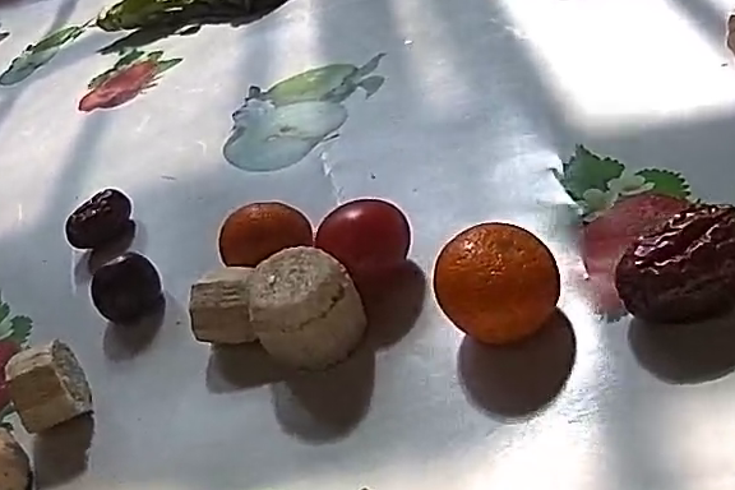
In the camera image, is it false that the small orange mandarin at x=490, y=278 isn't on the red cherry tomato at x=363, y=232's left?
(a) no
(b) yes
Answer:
(a) no
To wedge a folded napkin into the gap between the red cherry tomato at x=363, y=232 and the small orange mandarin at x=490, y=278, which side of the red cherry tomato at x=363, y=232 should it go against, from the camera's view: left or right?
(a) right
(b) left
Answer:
(a) right
